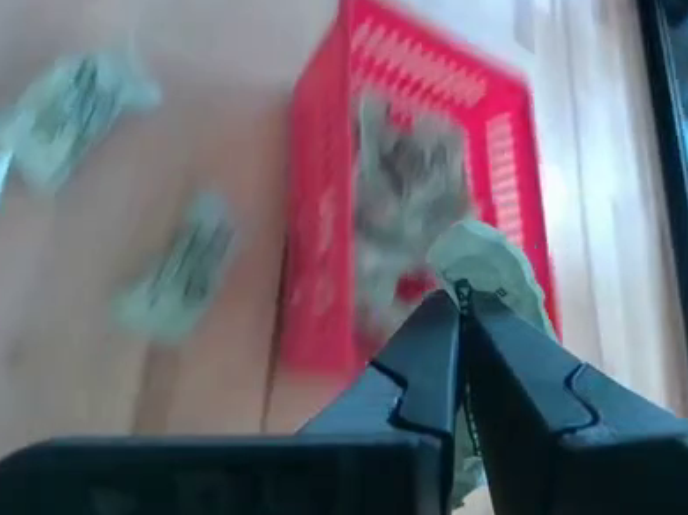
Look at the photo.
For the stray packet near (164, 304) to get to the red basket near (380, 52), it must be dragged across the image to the right.
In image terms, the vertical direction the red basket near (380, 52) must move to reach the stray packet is down.
